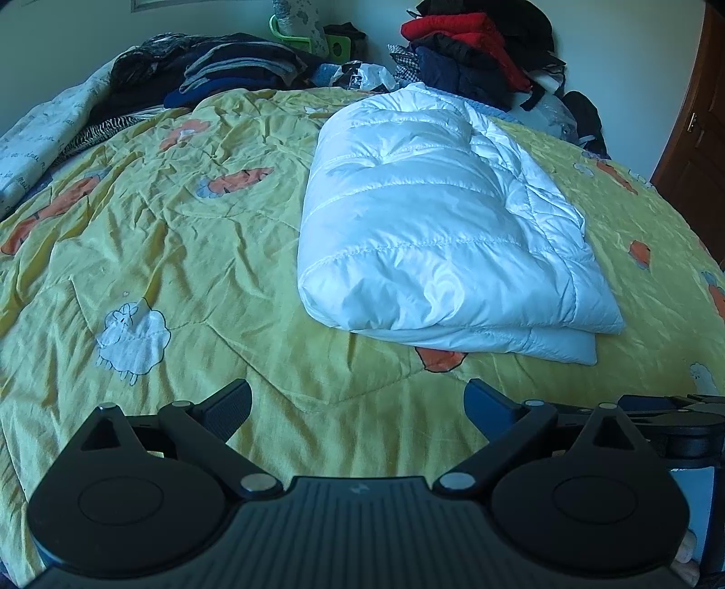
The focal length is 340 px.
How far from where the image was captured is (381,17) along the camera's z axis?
1.907 meters

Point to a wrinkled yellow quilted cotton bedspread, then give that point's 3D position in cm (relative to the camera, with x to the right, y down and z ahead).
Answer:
(190, 253), at (-15.1, -4.3, 27.3)

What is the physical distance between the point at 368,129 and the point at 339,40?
235.5 centimetres

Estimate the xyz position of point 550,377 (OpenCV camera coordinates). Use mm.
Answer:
(147, 58, 227)

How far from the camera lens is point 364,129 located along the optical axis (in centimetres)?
28.7

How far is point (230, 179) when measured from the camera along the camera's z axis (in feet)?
1.192

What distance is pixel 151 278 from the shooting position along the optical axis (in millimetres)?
245

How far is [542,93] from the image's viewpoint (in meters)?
1.375

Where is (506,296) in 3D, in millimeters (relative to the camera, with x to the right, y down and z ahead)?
(89, -3, 191)

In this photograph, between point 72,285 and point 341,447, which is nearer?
point 341,447

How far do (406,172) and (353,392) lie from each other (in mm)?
161

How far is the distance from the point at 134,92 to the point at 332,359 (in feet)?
2.999

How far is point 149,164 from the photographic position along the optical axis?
14.52 inches

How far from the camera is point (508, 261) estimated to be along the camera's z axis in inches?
7.68

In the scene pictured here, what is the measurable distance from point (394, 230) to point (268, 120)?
0.404 m

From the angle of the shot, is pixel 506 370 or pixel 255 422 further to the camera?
pixel 506 370

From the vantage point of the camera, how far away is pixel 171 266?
258 mm
